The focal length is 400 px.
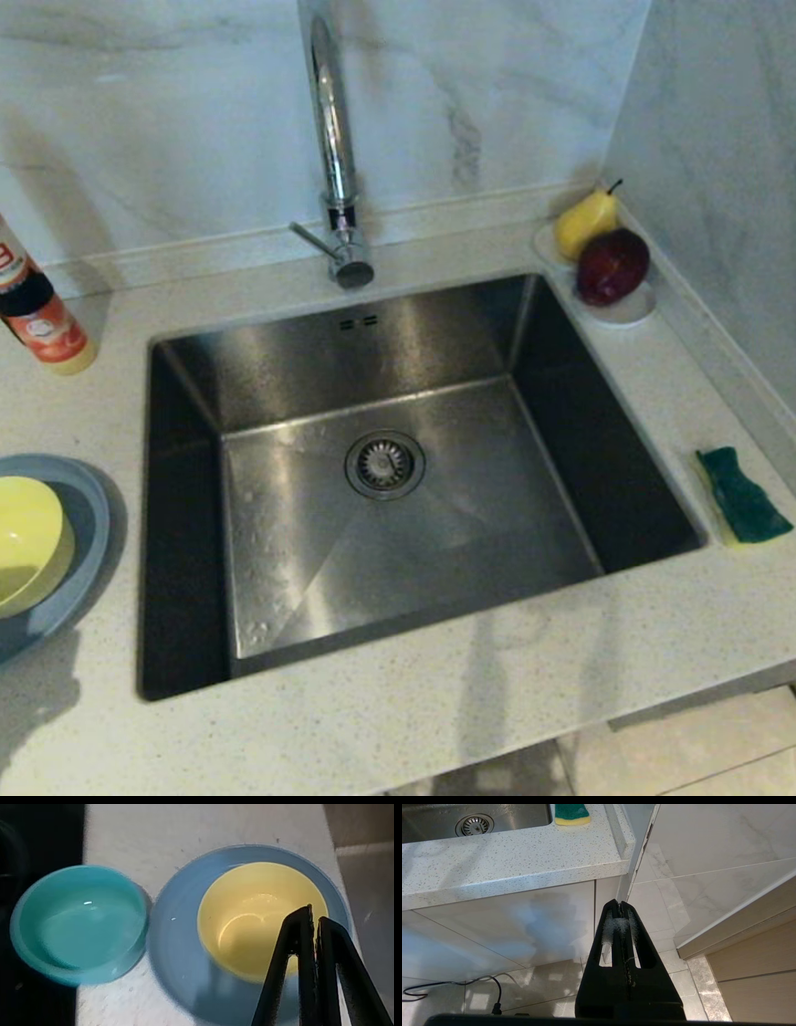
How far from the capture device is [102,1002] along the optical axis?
1.345 ft

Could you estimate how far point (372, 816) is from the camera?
640 millimetres

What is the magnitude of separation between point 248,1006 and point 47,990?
0.200 meters

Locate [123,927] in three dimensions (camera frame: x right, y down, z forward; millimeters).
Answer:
(-72, 13, 430)

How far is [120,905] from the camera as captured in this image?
0.437 m

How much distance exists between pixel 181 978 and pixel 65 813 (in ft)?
0.913

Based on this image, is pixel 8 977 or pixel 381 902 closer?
pixel 8 977

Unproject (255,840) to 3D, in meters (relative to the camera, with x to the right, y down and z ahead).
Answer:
(0.073, -0.091, 0.486)

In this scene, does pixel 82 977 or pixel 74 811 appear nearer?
pixel 82 977

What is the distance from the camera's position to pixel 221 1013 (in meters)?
0.375

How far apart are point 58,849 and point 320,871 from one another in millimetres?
309

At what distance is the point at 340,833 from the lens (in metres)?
0.672

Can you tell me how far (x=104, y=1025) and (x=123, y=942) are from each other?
0.083 m

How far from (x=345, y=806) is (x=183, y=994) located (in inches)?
16.91

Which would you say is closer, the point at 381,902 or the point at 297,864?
the point at 297,864

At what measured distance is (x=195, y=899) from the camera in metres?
0.425

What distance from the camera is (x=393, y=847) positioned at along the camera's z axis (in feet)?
2.279

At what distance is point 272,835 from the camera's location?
19.13 inches

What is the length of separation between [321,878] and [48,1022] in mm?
310

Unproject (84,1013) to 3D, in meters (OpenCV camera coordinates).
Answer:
(-0.106, 0.096, 0.407)

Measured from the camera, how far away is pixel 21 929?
40.2cm
